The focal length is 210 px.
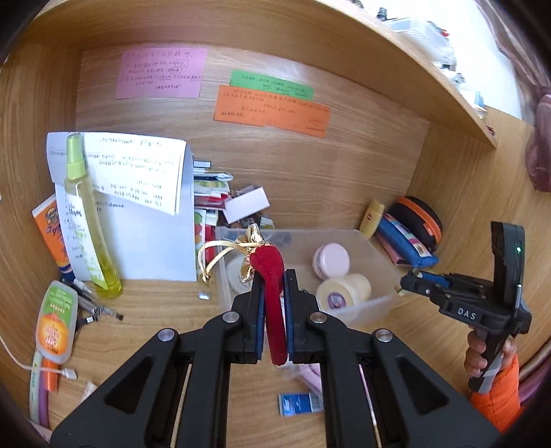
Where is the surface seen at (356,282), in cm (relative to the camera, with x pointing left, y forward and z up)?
(-11.2, 27.5, -8.1)

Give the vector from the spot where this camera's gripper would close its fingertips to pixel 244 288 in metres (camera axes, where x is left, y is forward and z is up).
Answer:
(0.044, 0.149, -0.053)

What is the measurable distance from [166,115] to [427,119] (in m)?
0.598

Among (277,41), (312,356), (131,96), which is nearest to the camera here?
(312,356)

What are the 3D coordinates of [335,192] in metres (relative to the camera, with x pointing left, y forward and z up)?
(-0.130, 0.458, 0.071)

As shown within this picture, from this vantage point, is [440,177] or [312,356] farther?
[440,177]

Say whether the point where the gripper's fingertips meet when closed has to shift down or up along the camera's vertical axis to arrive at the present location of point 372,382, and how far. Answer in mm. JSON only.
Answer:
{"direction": "down", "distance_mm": 20}

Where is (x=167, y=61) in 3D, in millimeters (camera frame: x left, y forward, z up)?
(167, 221, 248)

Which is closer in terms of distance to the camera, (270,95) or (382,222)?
(270,95)

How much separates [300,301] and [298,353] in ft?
0.087

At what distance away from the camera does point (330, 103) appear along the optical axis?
342 millimetres

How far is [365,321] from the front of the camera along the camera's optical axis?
269 mm

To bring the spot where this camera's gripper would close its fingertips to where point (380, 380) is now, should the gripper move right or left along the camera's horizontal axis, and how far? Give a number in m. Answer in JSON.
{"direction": "right", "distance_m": 0.033}

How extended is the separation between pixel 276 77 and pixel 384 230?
406 millimetres

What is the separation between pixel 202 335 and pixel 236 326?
13mm

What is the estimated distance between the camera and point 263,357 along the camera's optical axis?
218 millimetres

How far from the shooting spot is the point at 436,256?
1.406 ft

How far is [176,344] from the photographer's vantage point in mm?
60

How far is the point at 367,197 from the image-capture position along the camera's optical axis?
0.498 m

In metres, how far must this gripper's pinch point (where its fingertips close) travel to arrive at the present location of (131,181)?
0.163

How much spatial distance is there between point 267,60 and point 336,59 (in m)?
0.111

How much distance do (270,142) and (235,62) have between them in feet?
0.512

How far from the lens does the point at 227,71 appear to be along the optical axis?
264mm

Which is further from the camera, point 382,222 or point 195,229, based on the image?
point 382,222

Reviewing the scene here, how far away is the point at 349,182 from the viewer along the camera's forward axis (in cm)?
45.6

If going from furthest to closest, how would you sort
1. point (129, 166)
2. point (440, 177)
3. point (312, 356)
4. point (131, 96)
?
point (440, 177), point (131, 96), point (129, 166), point (312, 356)

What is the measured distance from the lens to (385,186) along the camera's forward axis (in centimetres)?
49.6
